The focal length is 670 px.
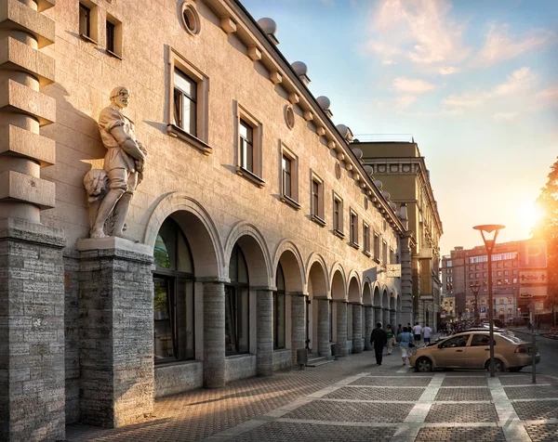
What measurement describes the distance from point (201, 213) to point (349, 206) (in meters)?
18.3

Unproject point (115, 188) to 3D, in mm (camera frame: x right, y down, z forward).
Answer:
(-2711, -533, 11094)

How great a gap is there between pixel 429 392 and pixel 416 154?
166 ft

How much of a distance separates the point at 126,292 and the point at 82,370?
139cm

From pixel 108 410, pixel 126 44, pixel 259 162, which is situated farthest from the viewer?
pixel 259 162

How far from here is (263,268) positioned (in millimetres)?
19484

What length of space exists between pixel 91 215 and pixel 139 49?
12.3 ft

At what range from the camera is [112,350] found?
34.2 feet

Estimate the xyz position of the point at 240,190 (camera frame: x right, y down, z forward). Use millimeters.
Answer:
(-1019, -798, 17641)

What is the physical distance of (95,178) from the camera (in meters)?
10.9

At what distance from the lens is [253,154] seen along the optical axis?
64.0ft

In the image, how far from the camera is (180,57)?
577 inches

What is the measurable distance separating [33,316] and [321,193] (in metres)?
18.8

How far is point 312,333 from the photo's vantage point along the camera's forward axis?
89.4 feet

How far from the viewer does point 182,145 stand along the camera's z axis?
14430 millimetres

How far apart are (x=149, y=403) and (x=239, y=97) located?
30.7ft

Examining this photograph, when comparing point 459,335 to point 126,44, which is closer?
point 126,44

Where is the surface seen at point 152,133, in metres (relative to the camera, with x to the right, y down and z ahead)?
(-2.49, -1.74, 13.21)

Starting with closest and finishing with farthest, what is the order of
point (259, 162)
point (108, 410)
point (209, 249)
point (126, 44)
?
1. point (108, 410)
2. point (126, 44)
3. point (209, 249)
4. point (259, 162)

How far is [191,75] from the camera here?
50.7 feet

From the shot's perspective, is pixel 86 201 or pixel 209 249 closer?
pixel 86 201

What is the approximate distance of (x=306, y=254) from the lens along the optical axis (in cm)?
2416

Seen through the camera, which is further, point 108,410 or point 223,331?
point 223,331
